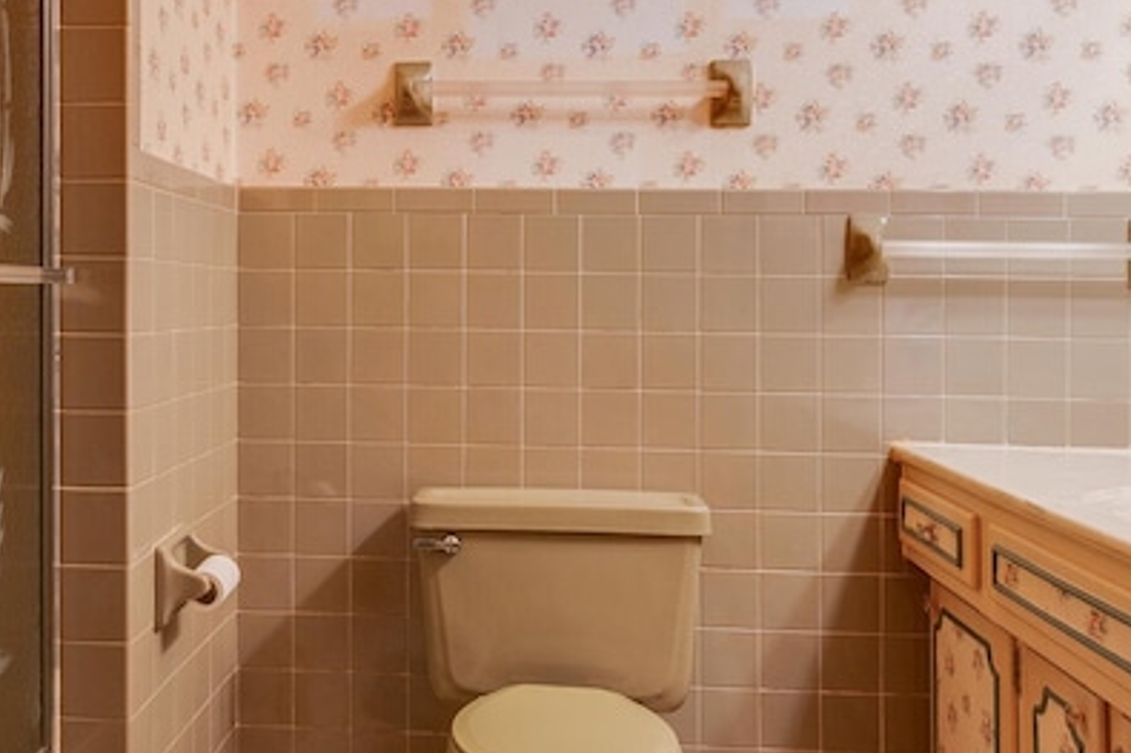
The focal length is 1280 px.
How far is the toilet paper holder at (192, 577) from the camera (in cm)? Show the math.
Edges: (174, 538), (173, 627)
Physical size: about 14.3 cm
Size in the image = sqrt((174 - 173)^2 + (627 - 538)^2) = 89 px
Distance = focal length * physical size / size in the image = 1280 * 14.3 / 89 = 205.7 cm
